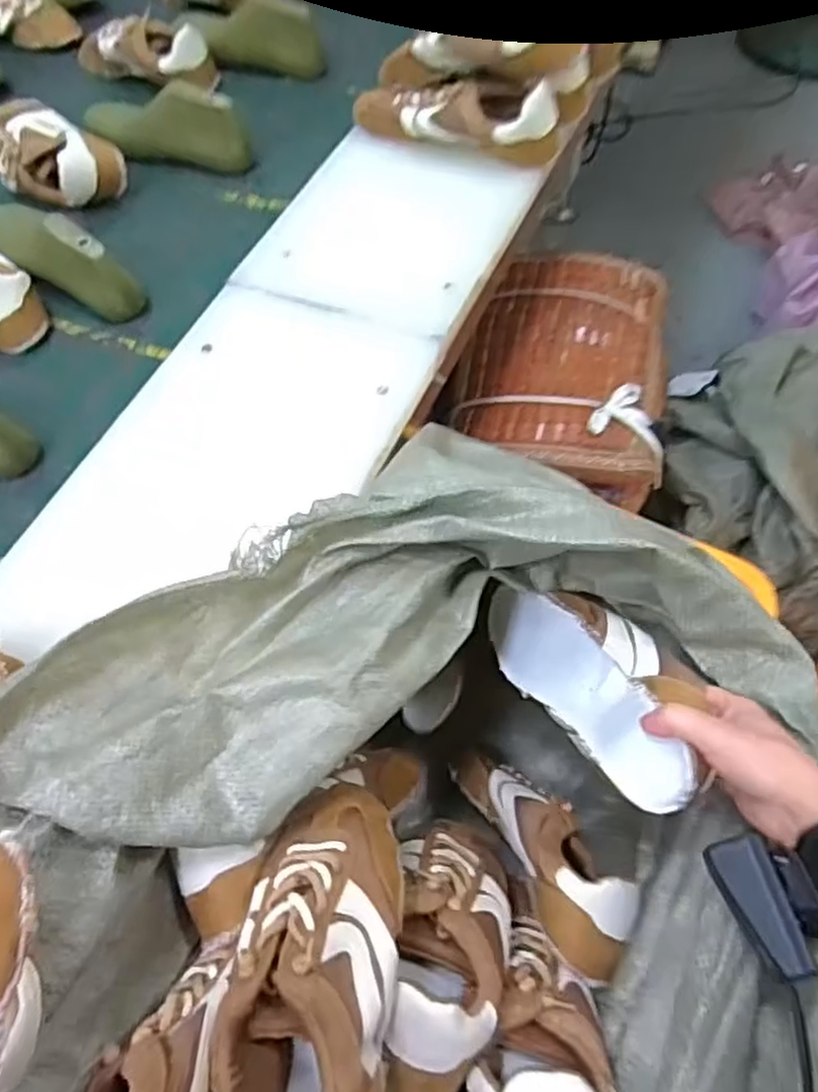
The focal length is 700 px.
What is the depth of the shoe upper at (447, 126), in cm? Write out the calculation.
Endpoints: (356, 124), (564, 124)
Physical size ≈ 23.5 cm
Size in pixels = 564 - 356 = 208 px
Distance = focal length · physical size / size in pixels = 700 · 23.5 / 208 = 79.1 cm
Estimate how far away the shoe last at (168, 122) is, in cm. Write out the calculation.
Endpoints: (84, 112), (251, 140)
Physical size ≈ 21.5 cm
Size in pixels = √((251 - 84)² + (140 - 112)²) = 169 px
Distance = focal length · physical size / size in pixels = 700 · 21.5 / 169 = 89.1 cm
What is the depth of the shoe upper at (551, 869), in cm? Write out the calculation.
Endpoints: (462, 756), (611, 980)
Physical size ≈ 22.3 cm
Size in pixels = √((611 - 462)² + (980 - 756)²) = 269 px
Distance = focal length · physical size / size in pixels = 700 · 22.3 / 269 = 58.0 cm
